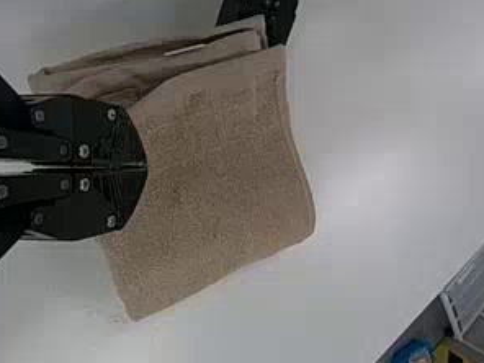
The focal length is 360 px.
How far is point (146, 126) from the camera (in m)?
0.248
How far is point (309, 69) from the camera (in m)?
0.353
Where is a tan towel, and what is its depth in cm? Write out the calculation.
Pixel: (224, 211)
Endpoints: (152, 54), (241, 265)
Size in pixels = sqrt((241 - 152)^2 + (265 - 54)^2) = 229 px
True size: about 17.7 cm
Depth = focal length * true size / size in pixels = 360 * 17.7 / 229 = 27.8 cm
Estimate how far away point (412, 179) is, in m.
0.450
